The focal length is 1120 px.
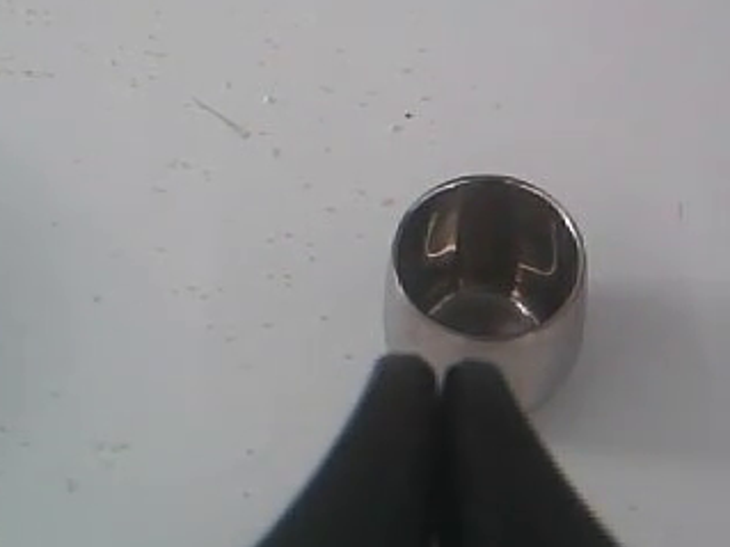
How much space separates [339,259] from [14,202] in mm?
145

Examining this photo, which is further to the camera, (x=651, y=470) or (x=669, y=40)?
(x=669, y=40)

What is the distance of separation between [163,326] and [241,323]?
31 millimetres

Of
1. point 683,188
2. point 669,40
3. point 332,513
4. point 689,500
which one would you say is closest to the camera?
point 332,513

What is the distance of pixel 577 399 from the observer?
17.19 inches

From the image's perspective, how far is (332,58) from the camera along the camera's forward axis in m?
0.535

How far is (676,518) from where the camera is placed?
410 millimetres

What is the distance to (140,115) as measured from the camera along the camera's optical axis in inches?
20.54

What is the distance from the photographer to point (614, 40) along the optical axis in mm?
533

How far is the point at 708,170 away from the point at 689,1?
0.106 m

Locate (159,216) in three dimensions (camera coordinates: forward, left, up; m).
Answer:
(0.491, 0.088, 0.025)

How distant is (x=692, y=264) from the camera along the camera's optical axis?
46.5 cm

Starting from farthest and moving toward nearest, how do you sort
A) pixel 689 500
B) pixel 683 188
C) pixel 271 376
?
pixel 683 188 → pixel 271 376 → pixel 689 500

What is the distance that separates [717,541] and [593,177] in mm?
162

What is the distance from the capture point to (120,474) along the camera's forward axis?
431mm

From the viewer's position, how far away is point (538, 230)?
0.406 metres

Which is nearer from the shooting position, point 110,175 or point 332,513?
point 332,513

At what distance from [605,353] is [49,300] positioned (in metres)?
0.224

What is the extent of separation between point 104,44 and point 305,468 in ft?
0.788

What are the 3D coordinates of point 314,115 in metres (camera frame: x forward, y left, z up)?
(0.517, 0.023, 0.073)

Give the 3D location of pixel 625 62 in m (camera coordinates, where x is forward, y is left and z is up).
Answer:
(0.525, -0.124, 0.100)

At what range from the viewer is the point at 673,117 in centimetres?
50.6

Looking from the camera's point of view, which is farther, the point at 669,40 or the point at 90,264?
the point at 669,40
